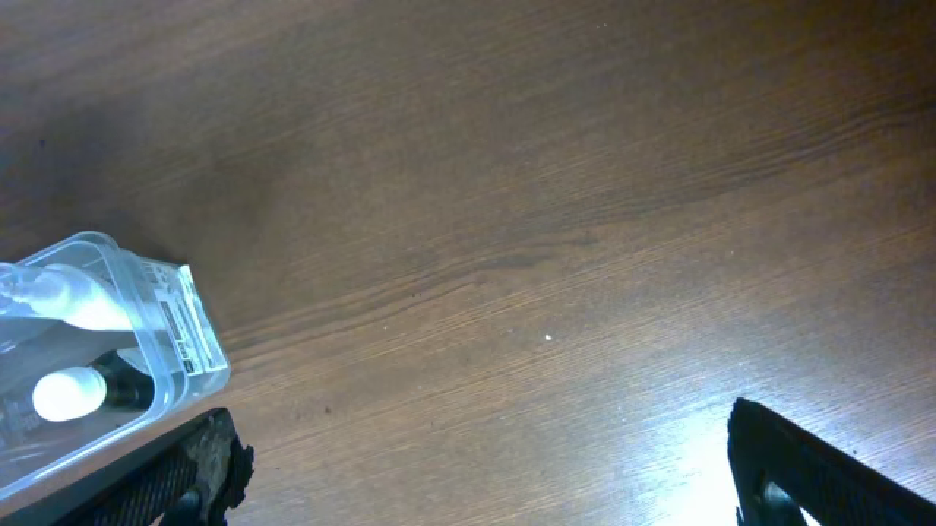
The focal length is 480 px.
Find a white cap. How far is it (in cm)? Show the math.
Position in the image: (69, 392)
Edge pixels: (63, 370), (75, 418)
Span in pixels = √((75 − 63)² + (418 − 370)²) = 49 px
Real span ≈ 3.1 cm
Distance = focal length × real span / span in pixels = 480 × 3.1 / 49 = 30.4 cm
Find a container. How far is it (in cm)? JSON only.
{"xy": [47, 345], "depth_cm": 40.4}
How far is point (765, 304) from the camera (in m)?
0.379
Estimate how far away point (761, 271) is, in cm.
38.2
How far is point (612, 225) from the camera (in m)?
0.392
